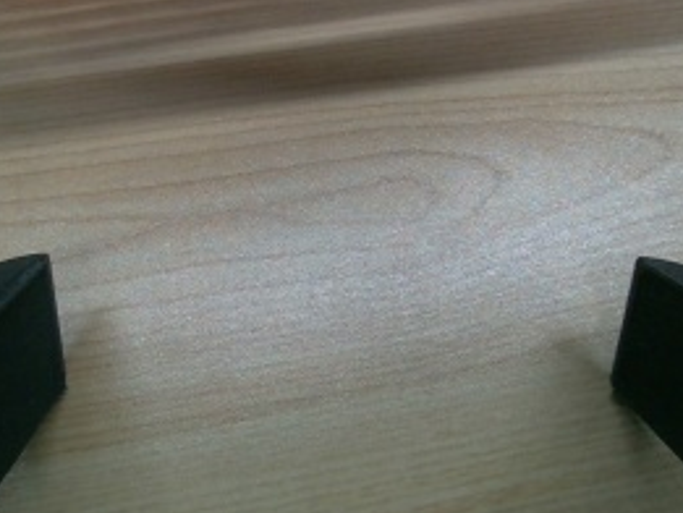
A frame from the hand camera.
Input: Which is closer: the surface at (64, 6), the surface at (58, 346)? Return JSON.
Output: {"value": "surface at (58, 346)"}
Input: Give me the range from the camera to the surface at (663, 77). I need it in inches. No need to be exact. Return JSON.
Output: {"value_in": 5}
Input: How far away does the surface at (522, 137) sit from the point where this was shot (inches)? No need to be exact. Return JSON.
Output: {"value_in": 5}
